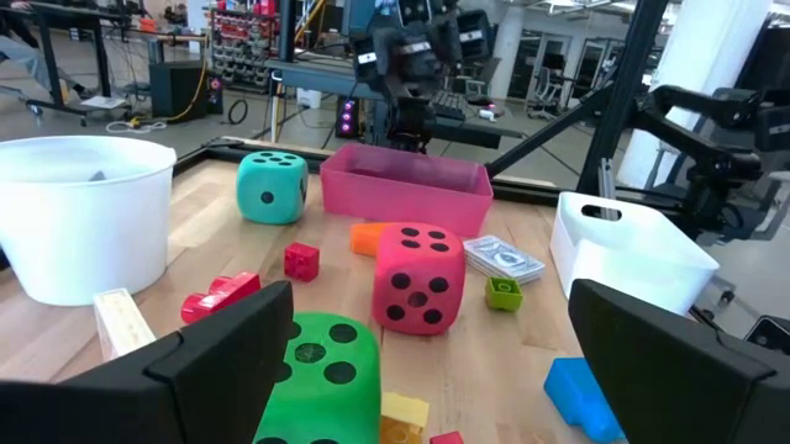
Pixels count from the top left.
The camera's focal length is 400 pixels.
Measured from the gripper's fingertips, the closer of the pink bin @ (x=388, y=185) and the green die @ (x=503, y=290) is the green die.
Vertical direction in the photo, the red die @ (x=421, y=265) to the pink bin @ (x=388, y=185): up.
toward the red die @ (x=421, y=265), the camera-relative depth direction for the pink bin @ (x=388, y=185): closer
